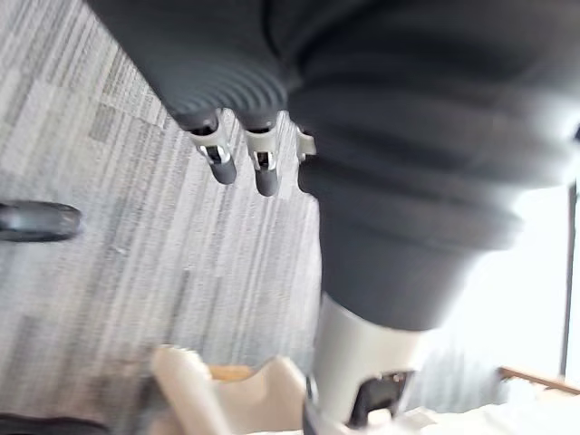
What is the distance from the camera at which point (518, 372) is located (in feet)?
3.714

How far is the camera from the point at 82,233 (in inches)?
18.98

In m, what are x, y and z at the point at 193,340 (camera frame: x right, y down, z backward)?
(-0.212, 0.234, -0.561)

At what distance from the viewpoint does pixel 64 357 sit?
463 millimetres

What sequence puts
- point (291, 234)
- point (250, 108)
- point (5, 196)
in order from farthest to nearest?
point (291, 234) > point (5, 196) > point (250, 108)

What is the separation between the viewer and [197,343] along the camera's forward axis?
0.563m

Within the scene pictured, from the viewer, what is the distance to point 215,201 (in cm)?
59.5

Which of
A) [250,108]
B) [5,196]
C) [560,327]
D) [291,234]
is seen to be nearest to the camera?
[250,108]

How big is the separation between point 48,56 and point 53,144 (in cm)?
15.5

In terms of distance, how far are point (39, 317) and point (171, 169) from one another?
13.15 inches

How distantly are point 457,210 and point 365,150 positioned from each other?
0.064 ft

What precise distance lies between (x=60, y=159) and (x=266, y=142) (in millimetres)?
515

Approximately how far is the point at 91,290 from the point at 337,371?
570mm

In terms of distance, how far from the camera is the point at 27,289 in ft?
1.458

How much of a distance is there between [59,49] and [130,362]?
0.576 metres

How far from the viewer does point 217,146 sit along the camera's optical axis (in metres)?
0.153

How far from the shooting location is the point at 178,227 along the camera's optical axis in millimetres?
556

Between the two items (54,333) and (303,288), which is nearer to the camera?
(54,333)

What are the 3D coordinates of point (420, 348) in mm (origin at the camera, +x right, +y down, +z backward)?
(27, 27, -59)

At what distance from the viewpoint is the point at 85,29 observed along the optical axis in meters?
0.493

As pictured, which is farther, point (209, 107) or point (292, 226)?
point (292, 226)

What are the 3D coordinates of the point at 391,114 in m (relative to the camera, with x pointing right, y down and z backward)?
(0.016, -0.019, -0.047)

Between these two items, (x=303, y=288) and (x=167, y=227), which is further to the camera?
(x=303, y=288)
